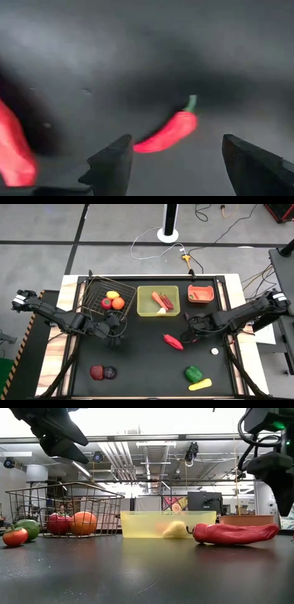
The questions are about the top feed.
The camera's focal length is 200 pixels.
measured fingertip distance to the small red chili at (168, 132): 3.6 cm
